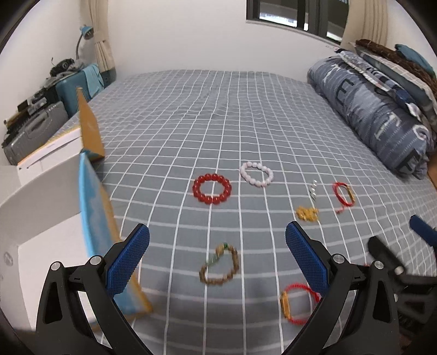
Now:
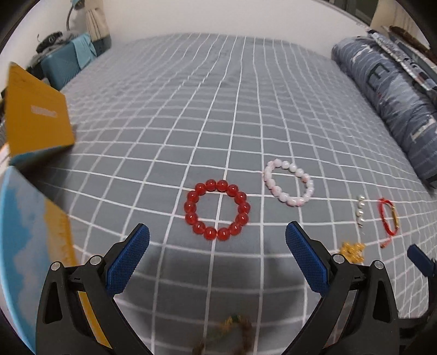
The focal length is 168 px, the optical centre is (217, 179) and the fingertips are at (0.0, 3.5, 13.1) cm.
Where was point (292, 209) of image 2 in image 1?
[259, 188]
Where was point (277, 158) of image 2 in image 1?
[249, 161]
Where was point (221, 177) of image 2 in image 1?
[214, 172]
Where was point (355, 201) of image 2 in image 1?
[309, 184]
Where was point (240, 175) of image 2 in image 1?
[225, 172]
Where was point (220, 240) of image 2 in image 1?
[214, 204]
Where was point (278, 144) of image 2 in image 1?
[251, 154]
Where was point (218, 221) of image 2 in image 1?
[213, 194]
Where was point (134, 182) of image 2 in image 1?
[159, 177]
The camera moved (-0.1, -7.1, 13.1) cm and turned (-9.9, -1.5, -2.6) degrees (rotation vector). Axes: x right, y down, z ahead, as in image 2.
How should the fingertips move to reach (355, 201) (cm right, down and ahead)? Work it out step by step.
Match in image 1: (309, 184)
Lens distortion: too large to triangulate
Depth by eye ≈ 19.5 cm
Right of the camera ≈ 21.6 cm
Down from the camera ≈ 3.4 cm
From the fingertips = (right, down, depth) − fingertips = (21.6, 3.4, 19.5) − (0.0, 3.5, 13.1) = (21.6, -0.1, 6.4) cm
Between the fingers? no
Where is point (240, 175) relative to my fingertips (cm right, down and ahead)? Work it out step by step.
Match in image 1: (225, 172)
Lens distortion: small
Corrected for the turn = (225, 172) rotated by (9.9, 1.5, 2.6) degrees = (231, 143)
Disparity in y = 143 − 175 = -32 px
Pixels from centre = 143 − 179 = -36 px
Depth = (focal length × move down − pixels from centre × move ahead) ÷ disparity = (168 × (-7.1) − (-36) × 13.1) ÷ (-32) = (-1192.8 − (-471.6)) ÷ (-32) = -721.2 ÷ (-32) = 22.5 cm
Right of the camera = (x − centre x) × depth ÷ focal length = (240 − 217) × 22.5 ÷ 168 = 3.1 cm
Down from the camera = (y − centre y) × depth ÷ focal length = (175 − 179) × 22.5 ÷ 168 = -0.5 cm
From the fingertips = (right, down, depth) − fingertips = (3.1, -0.5, 22.5) − (0.0, 3.5, 13.1) = (3.1, -4.0, 9.4) cm
Between the fingers? no
